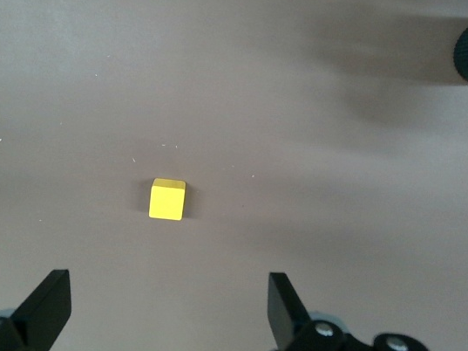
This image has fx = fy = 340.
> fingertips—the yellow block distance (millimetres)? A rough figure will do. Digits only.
333
